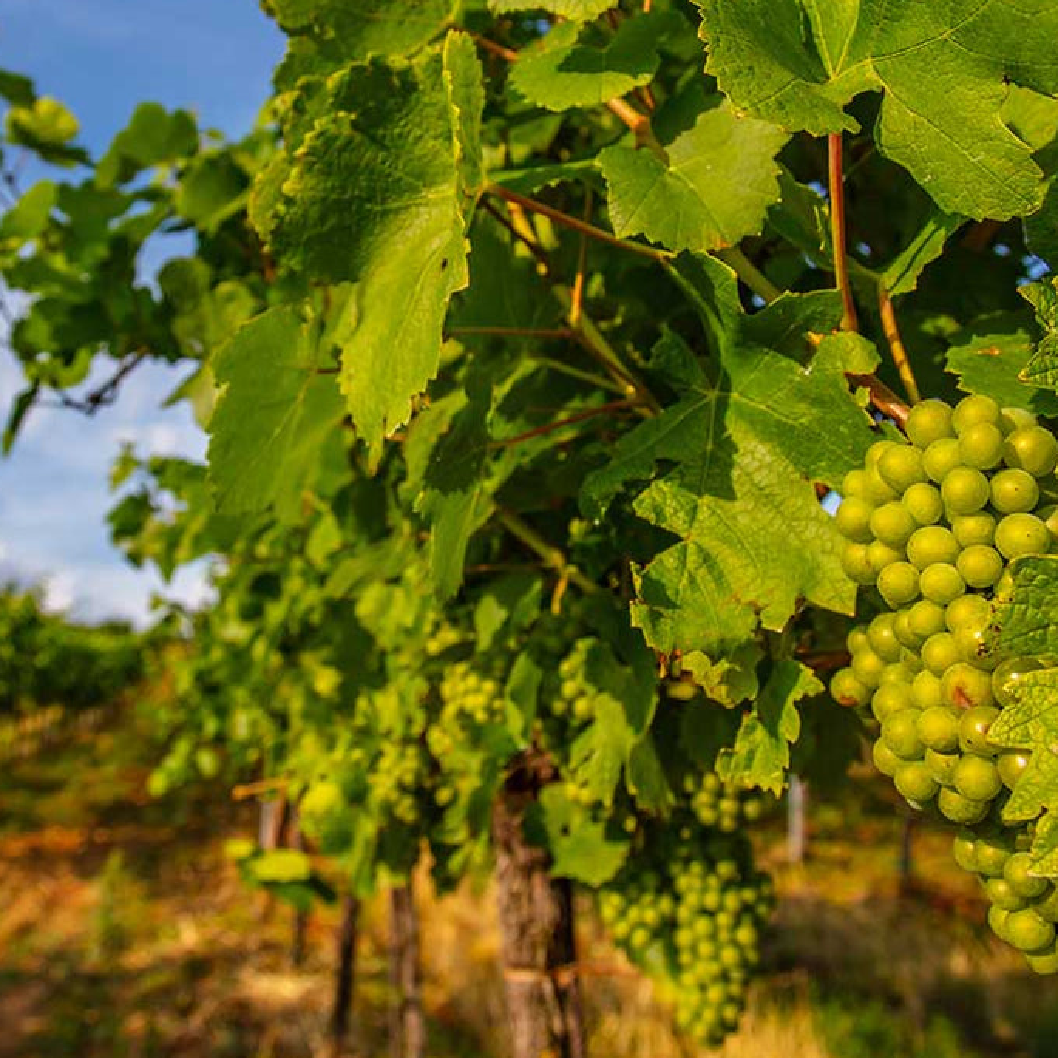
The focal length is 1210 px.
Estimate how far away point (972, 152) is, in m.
0.325
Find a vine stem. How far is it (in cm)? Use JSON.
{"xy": [840, 229], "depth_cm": 35.8}
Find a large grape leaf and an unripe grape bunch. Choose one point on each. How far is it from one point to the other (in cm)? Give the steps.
Large grape leaf: pixel (386, 217), depth ~ 41.2 cm
Unripe grape bunch: pixel (953, 655), depth ~ 32.8 cm
Offset in the image plane ~ 20.5 cm
Depth offset = 41.2 - 32.8 = 8.4 cm
Distance = sqrt(offset in the image plane**2 + depth offset**2) = sqrt(20.5**2 + 8.4**2) = 22.2 cm
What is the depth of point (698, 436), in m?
0.408
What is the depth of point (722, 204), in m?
0.380
